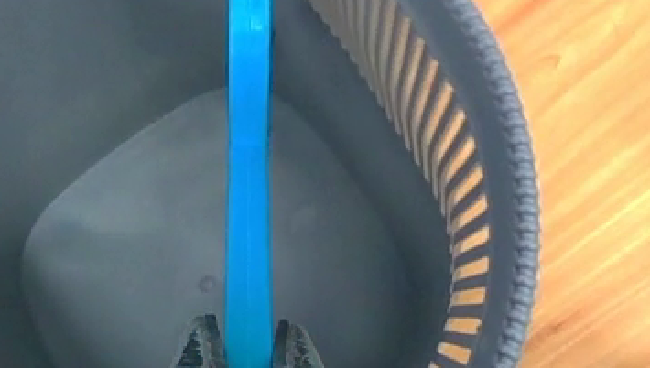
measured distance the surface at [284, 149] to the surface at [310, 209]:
3.5 cm.
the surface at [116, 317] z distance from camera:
42.2 cm.
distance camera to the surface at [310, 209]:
42.5 cm.
